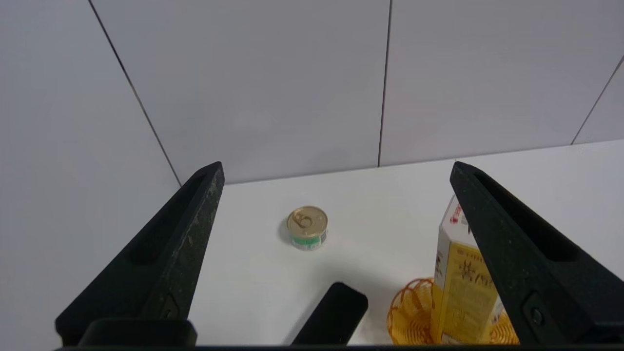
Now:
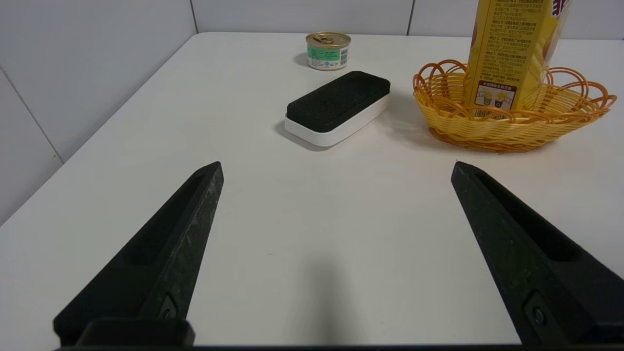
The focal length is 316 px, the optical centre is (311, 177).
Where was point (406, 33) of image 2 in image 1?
[377, 164]
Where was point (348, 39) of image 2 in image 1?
[325, 218]
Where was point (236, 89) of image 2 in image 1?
[232, 294]
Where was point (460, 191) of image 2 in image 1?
on the gripper
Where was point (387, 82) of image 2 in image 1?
[365, 298]
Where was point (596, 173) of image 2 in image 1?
out of view
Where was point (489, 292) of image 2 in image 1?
out of view
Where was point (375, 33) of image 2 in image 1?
[347, 169]
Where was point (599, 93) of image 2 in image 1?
hidden
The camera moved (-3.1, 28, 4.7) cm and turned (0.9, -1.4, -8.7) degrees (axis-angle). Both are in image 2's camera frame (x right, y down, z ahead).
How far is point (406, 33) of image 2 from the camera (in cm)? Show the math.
Match in image 1: (377, 164)
Lens distortion: small
Without the rotation = (377, 164) rotated by (-0.9, 1.4, 8.7) degrees = (386, 180)
Disparity in y = 180 − 33 = 147 px
Pixels from centre = 180 − 177 = 3 px
Depth = (focal length × move down − pixels from centre × move ahead) ÷ disparity = (316 × 28 − 3 × 4.7) ÷ 147 = (8848 − 14.1) ÷ 147 = 8833.9 ÷ 147 = 60.1 cm
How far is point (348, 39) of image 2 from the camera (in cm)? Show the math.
Match in image 1: (325, 218)
Lens distortion: small
Without the rotation = (325, 218) rotated by (-0.9, 1.4, 8.7) degrees = (326, 225)
Disparity in y = 225 − 39 = 186 px
Pixels from centre = 225 − 177 = 48 px
Depth = (focal length × move down − pixels from centre × move ahead) ÷ disparity = (316 × 28 − 48 × 4.7) ÷ 186 = (8848 − 225.6) ÷ 186 = 8622.4 ÷ 186 = 46.4 cm
